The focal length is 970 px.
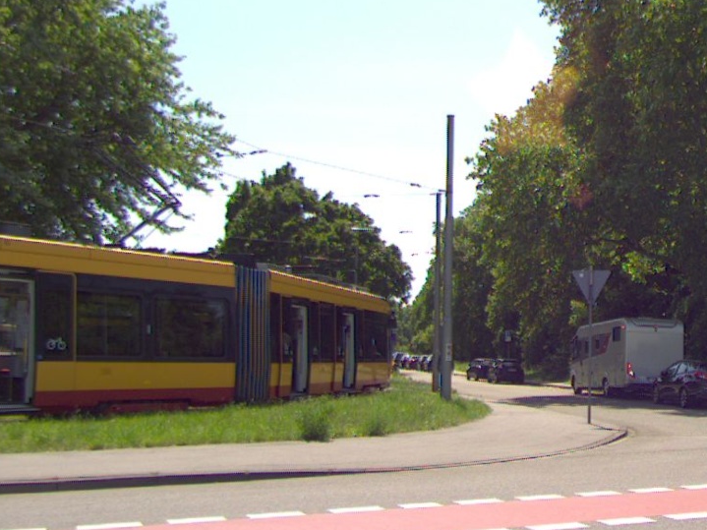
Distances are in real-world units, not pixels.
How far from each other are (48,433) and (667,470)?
8.57m

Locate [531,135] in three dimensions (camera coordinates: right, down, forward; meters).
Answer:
(6.47, -4.59, 35.32)

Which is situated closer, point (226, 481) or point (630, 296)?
point (226, 481)

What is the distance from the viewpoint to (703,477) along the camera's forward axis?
1049 cm

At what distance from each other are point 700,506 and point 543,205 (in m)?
32.3

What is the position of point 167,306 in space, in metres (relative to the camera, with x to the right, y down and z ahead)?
(-4.10, 0.97, 24.15)

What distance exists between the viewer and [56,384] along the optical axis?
19491mm

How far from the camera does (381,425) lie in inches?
654

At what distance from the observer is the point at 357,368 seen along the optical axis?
3063 cm

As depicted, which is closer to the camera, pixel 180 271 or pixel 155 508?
pixel 155 508

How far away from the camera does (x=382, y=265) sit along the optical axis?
77364 millimetres

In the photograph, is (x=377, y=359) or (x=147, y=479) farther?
(x=377, y=359)

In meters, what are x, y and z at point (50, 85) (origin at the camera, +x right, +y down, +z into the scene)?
(-10.07, -5.88, 37.83)

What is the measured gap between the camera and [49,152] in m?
36.0

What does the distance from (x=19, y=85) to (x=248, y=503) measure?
32.3m

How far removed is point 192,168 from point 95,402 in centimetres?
2502

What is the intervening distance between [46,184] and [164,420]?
20.3m

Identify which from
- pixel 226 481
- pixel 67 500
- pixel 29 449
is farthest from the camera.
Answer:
pixel 29 449

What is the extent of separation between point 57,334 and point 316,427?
6207mm

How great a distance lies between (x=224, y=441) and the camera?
47.1 feet

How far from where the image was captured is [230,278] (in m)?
22.8

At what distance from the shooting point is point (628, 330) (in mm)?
32509

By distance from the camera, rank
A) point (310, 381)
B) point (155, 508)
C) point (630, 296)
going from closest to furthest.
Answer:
point (155, 508), point (310, 381), point (630, 296)
